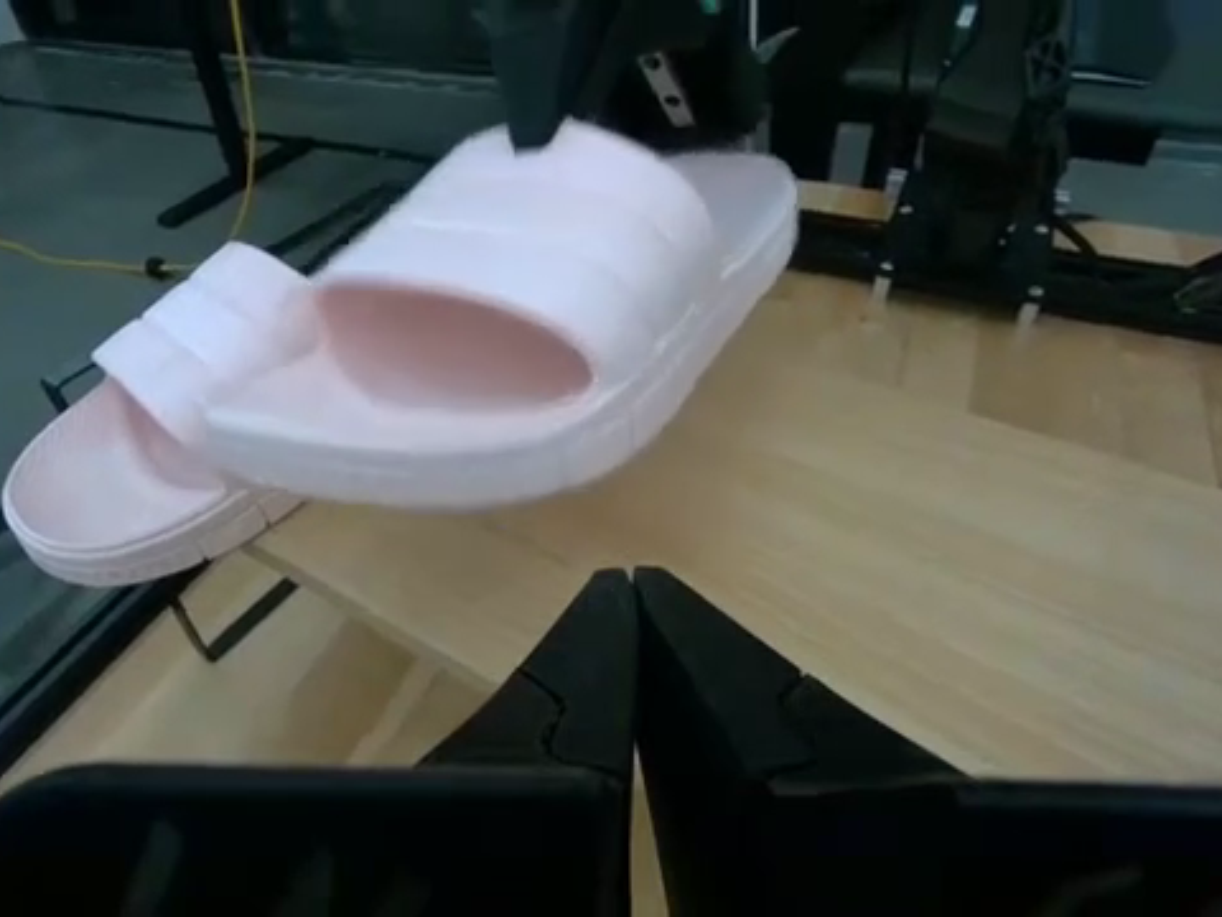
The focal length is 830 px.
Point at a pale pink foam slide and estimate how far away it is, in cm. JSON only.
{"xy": [120, 508], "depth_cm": 27.3}
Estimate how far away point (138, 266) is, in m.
2.73
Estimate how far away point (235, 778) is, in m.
0.04
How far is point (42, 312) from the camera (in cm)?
254.2
